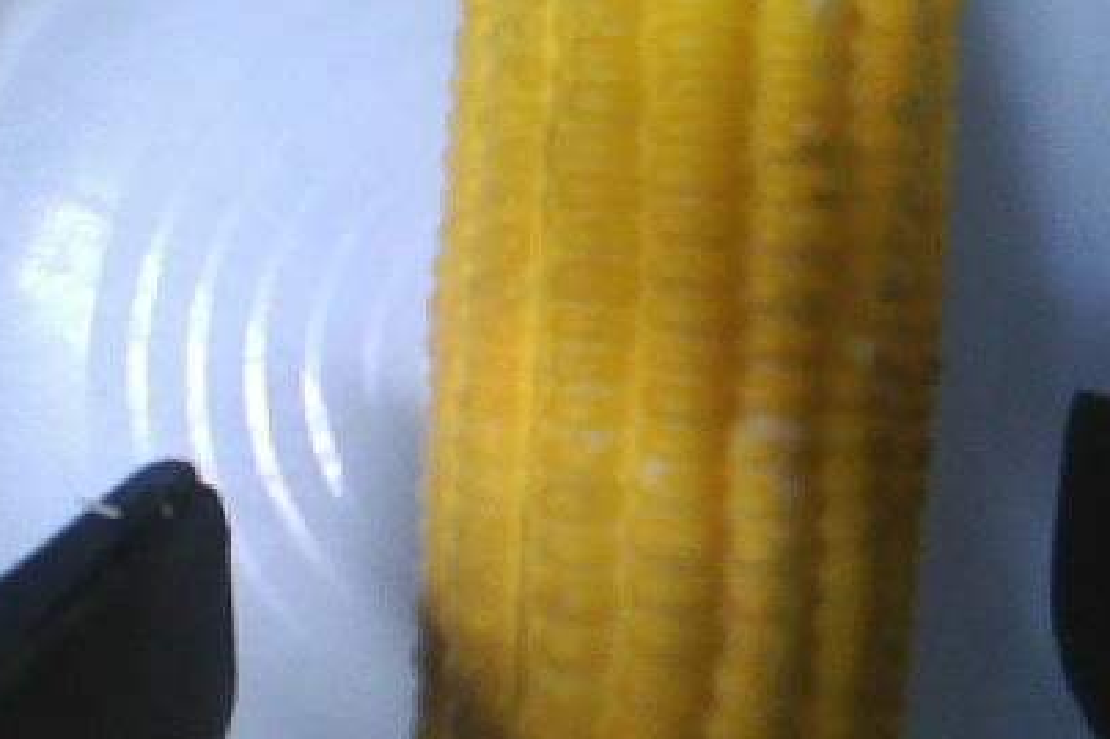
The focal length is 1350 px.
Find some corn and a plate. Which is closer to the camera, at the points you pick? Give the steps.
Corn: at (685, 295), depth: about 10.9 cm
Plate: at (100, 81), depth: about 16.0 cm
Depths: 10.9 < 16.0
Answer: corn
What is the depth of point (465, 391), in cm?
11.7
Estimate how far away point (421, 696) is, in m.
0.12
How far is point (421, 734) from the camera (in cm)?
11.8
